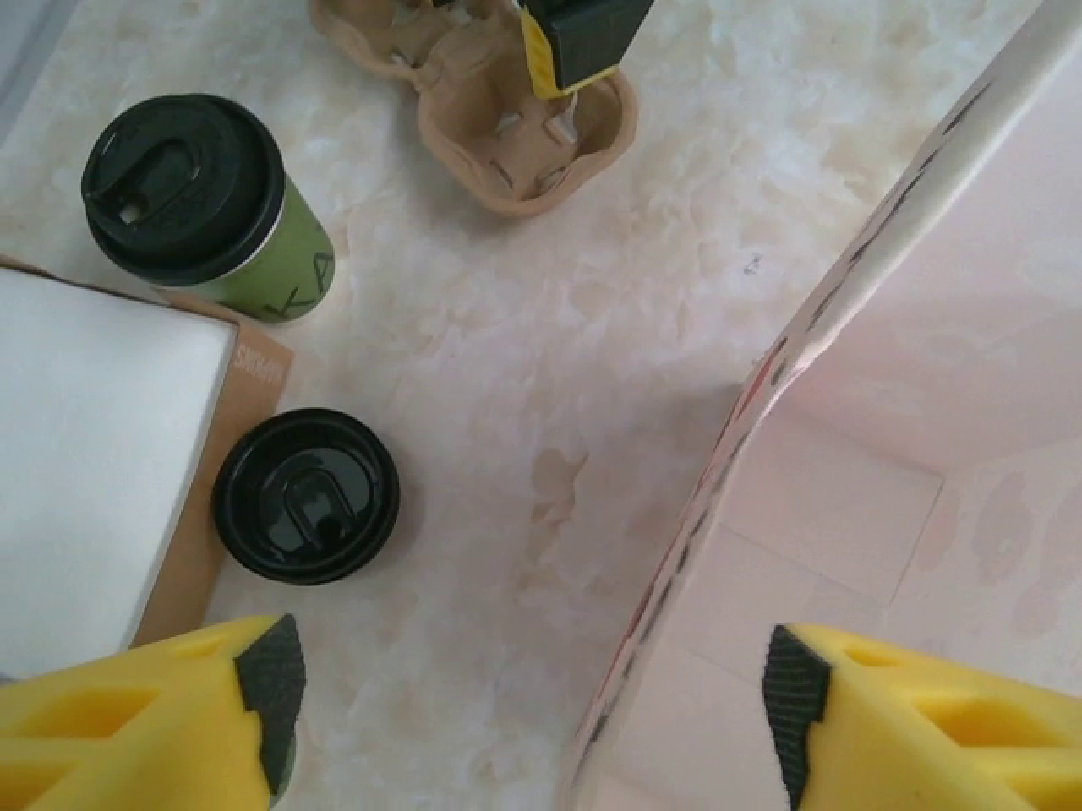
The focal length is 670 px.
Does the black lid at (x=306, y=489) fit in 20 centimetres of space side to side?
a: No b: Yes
b
